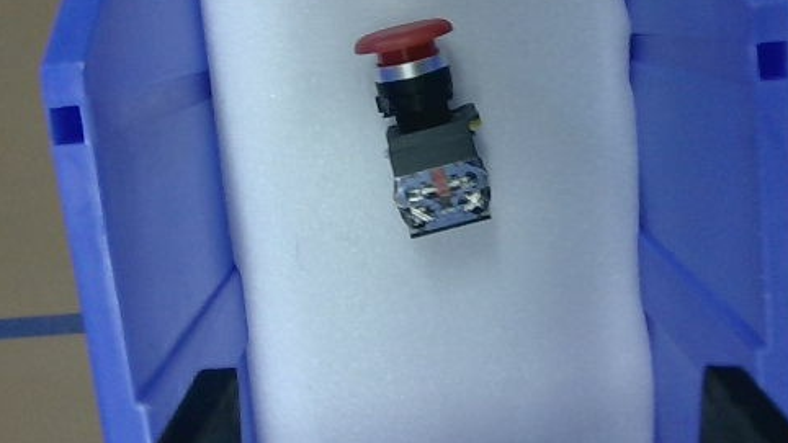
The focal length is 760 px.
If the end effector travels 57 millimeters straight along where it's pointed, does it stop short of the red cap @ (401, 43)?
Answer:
Yep
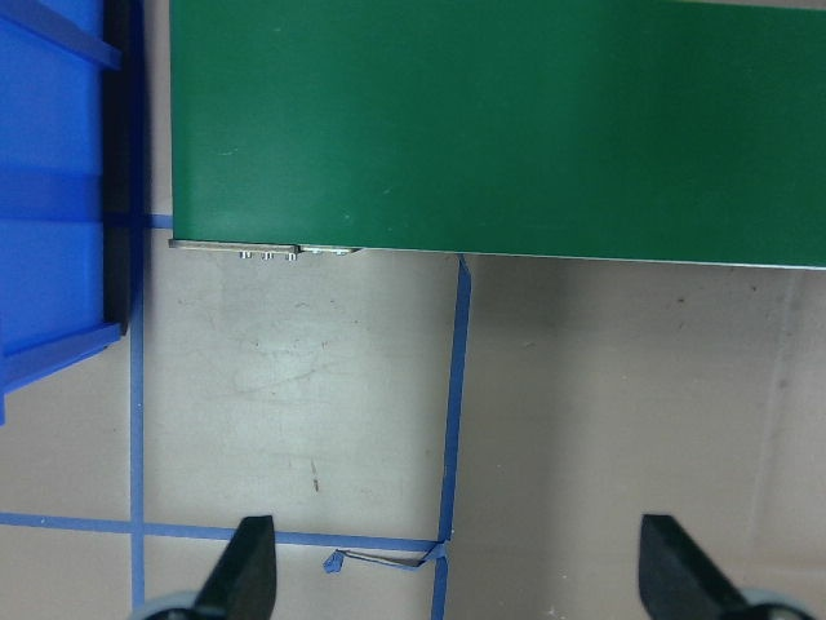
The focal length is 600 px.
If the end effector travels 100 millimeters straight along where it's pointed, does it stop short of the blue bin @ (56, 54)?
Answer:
Yep
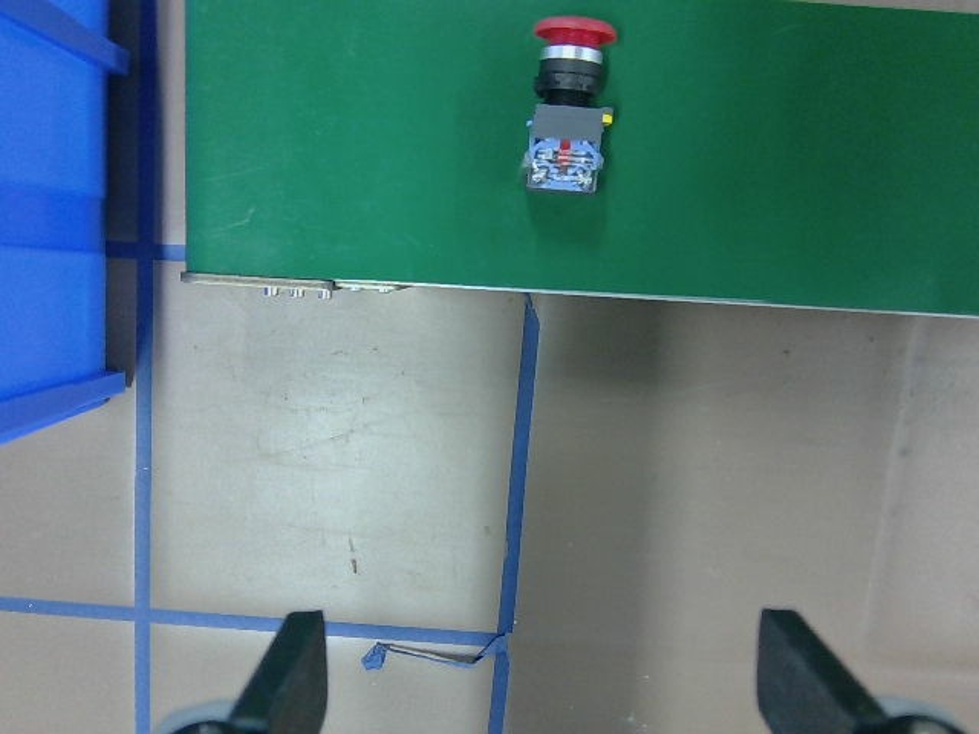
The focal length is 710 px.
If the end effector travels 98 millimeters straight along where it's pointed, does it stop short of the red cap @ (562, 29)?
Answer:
Yep
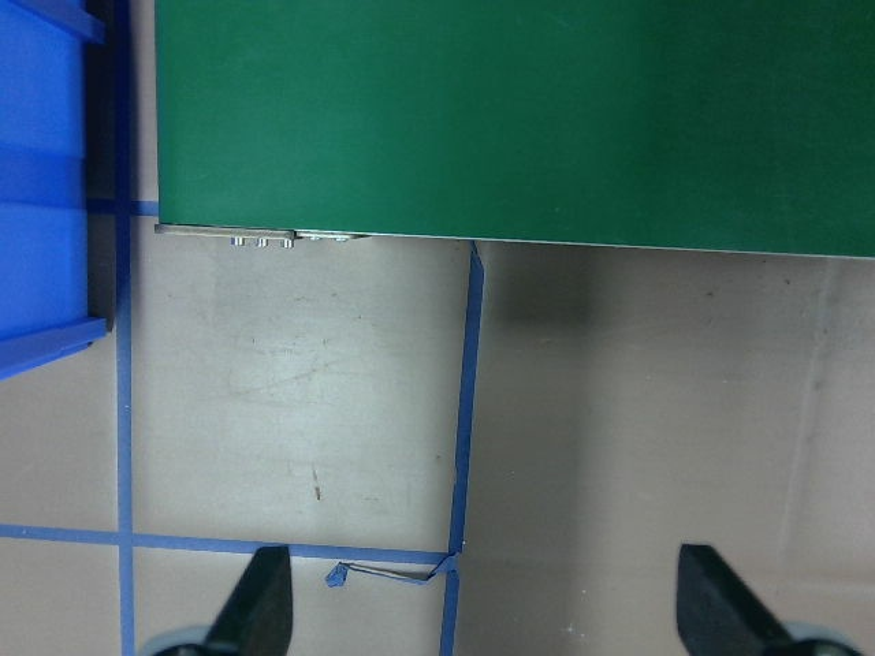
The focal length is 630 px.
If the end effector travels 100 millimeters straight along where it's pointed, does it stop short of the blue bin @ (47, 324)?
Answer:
Yep
